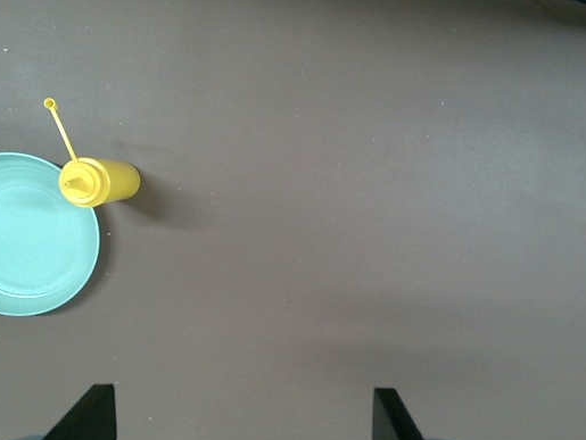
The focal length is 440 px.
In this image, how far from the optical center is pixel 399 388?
605 millimetres

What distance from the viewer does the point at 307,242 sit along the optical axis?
57.3cm

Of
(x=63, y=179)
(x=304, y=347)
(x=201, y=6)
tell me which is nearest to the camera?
(x=63, y=179)

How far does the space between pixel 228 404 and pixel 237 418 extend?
2.5cm

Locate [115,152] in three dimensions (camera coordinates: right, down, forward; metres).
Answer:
(-0.221, -0.084, 0.543)

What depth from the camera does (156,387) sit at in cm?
57.3

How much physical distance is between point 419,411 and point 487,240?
10.03 inches

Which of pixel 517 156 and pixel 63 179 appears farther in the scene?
pixel 517 156

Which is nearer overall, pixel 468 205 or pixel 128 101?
pixel 128 101

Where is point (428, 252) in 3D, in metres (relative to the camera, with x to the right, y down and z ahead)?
(0.180, 0.044, 0.590)

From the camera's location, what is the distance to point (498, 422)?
62.4cm

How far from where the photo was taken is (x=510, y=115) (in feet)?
1.916

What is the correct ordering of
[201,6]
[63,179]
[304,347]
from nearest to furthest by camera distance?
[63,179] → [201,6] → [304,347]

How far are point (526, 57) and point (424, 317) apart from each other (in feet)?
1.189

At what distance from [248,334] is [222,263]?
10.3cm

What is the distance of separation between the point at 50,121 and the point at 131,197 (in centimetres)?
13.4

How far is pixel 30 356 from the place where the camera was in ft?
1.817

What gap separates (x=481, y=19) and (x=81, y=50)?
0.500 meters

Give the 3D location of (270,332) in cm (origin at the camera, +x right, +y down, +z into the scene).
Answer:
(-3.1, 15.0, 58.0)

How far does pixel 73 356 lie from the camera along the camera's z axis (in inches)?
22.01

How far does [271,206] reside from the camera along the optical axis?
56.4cm

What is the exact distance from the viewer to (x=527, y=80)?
58.2 cm
